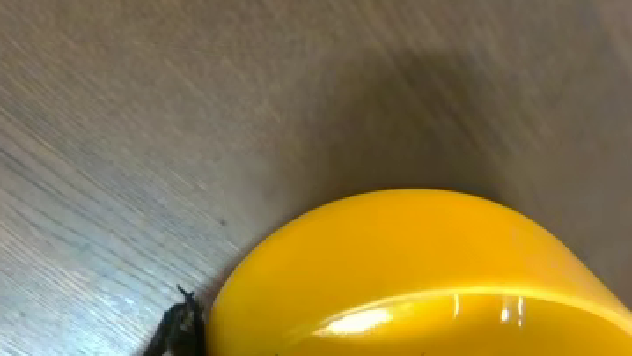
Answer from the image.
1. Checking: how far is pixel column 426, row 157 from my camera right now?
12.2 inches
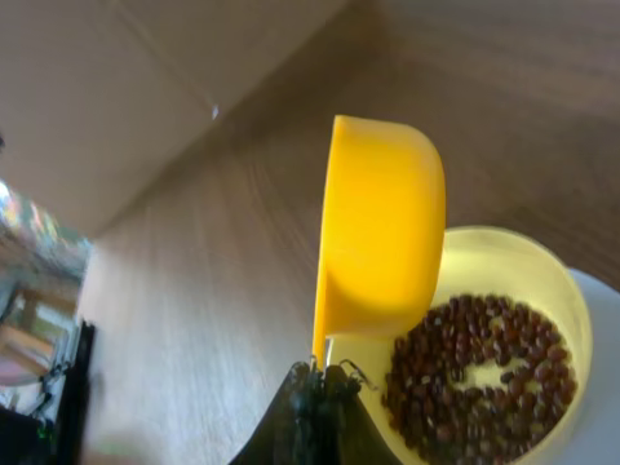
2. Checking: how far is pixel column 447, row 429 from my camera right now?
7.5 inches
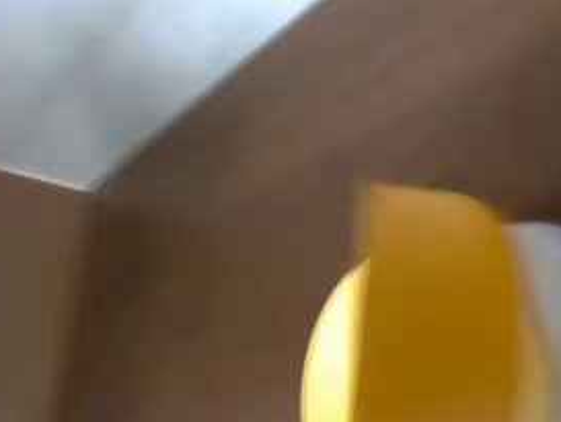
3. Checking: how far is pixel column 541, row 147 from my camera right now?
13.3 inches
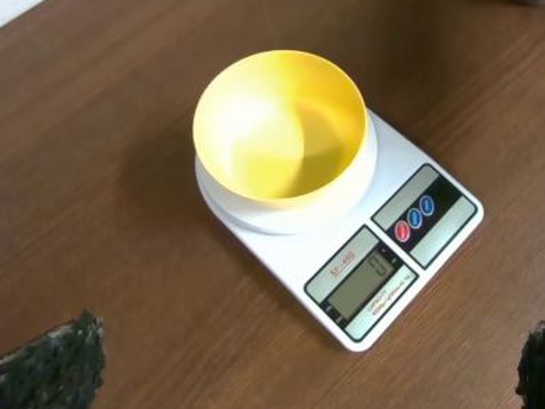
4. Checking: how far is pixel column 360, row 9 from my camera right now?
17.7 inches
